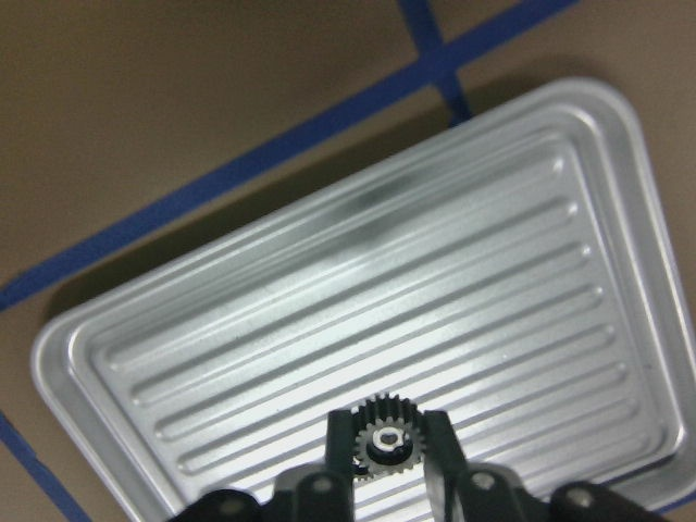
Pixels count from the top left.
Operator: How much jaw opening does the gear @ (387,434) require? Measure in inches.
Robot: 0.7 in
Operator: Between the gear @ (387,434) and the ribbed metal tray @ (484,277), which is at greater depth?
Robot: The ribbed metal tray
